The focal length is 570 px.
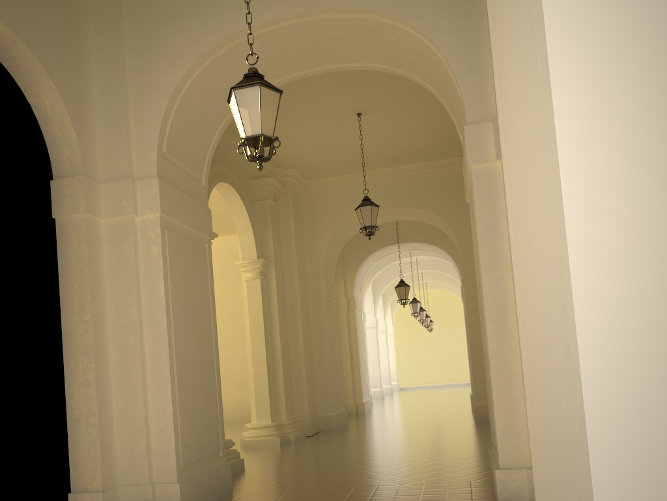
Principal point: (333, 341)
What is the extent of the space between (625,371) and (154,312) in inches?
236

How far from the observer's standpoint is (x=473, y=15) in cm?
603

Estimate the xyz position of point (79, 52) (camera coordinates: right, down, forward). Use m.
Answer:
(-2.97, -3.38, 6.67)

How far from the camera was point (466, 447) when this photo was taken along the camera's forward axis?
10.2 metres

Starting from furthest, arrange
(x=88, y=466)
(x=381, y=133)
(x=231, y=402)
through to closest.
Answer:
(x=231, y=402)
(x=381, y=133)
(x=88, y=466)

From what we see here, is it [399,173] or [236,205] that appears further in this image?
[399,173]

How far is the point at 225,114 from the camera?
788 centimetres

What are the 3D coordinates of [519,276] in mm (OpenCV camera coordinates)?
(858, -301, 2630)

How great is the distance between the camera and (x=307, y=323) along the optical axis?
1466 cm

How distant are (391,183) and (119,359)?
9.97 metres

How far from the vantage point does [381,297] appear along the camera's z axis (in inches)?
1253

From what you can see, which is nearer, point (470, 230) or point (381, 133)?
point (381, 133)

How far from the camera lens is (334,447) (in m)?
11.6

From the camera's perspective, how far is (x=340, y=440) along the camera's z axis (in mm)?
12693

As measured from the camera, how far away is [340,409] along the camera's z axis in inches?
619

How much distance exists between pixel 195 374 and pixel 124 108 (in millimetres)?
3296

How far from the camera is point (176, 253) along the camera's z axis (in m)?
7.09

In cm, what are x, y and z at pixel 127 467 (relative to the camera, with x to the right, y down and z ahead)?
(-239, 146, 662)

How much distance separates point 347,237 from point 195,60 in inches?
379

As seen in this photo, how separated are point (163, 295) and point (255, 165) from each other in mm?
7710

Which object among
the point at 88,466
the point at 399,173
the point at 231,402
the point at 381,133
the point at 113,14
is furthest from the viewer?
the point at 231,402

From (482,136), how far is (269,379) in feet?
27.7

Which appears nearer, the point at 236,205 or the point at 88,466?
the point at 88,466
